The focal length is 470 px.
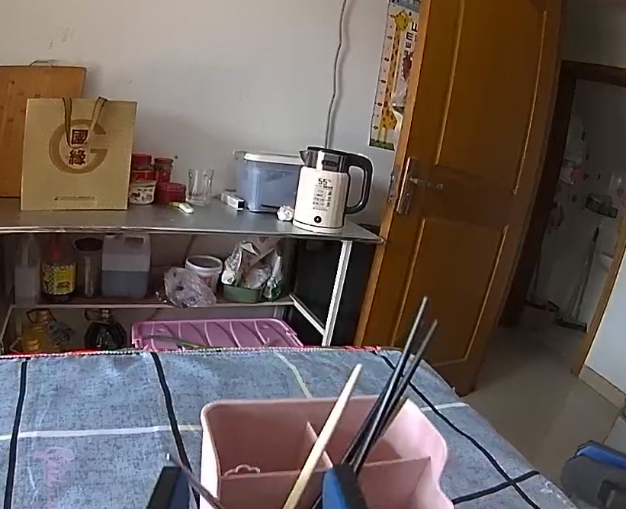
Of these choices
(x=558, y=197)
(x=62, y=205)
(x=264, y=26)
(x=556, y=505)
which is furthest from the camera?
(x=558, y=197)

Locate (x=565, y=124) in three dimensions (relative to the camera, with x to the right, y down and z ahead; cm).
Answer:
(182.0, -102.0, 296.7)

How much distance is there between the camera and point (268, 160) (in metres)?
1.45

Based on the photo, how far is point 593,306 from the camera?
3.58 metres

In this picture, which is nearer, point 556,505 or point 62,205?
point 556,505

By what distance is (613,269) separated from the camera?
2508 millimetres

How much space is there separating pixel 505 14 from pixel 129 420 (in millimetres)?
1727

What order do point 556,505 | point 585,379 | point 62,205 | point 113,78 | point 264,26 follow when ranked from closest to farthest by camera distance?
point 556,505 < point 62,205 < point 113,78 < point 264,26 < point 585,379

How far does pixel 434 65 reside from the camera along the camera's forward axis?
135.3cm

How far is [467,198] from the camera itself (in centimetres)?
161.3

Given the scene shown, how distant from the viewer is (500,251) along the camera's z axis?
1837 mm

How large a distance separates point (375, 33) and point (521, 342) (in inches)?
88.27

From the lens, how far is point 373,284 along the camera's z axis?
1511 millimetres

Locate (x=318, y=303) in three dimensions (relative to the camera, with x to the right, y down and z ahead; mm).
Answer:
(18, 165, 1586)

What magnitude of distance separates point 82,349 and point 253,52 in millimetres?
1213

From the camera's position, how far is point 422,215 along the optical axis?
151.7 cm

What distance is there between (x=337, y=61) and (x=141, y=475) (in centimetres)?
165.2

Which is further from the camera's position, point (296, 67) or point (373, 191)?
point (373, 191)

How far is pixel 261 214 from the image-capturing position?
1.48 m

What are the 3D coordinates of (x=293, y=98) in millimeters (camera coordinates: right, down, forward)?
(-56, -579, 1662)

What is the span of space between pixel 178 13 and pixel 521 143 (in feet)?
4.35

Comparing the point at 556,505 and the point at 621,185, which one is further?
the point at 621,185

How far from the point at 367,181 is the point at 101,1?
1045 mm
